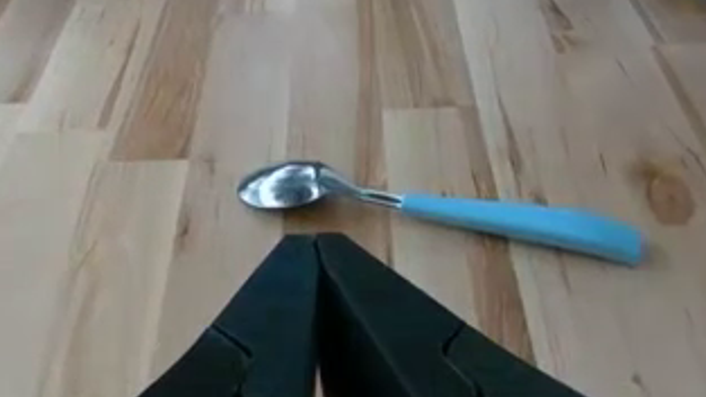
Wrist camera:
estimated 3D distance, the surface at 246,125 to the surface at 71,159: 3.3 inches.
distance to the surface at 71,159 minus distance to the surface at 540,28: -2.4 inches.
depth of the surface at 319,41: 15.2 inches.
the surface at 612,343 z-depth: 10.4 inches.
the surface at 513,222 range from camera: 11.5 inches.
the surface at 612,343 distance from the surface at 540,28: 7.4 inches.
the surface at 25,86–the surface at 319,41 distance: 6.2 inches.
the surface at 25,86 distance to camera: 14.4 inches.
